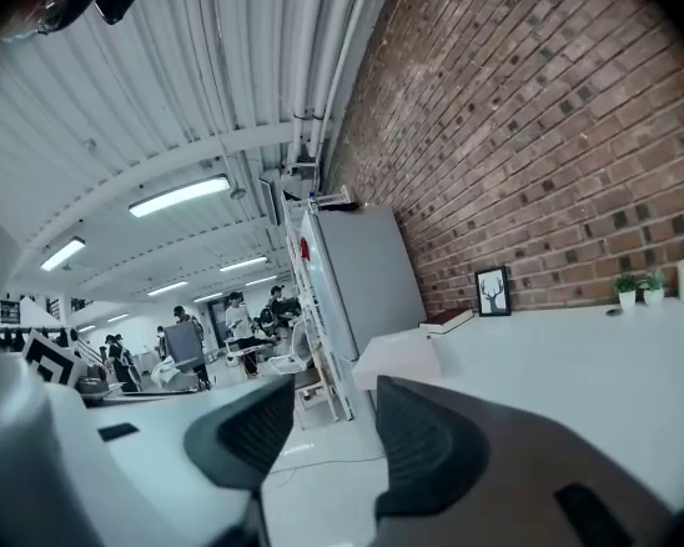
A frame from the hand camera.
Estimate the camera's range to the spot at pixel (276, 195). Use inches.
Approx. 101.5in.
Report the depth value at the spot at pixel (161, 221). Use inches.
Approx. 92.1in.
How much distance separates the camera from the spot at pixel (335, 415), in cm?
Approx. 141.4cm.
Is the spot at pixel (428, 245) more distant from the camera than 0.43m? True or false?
True.
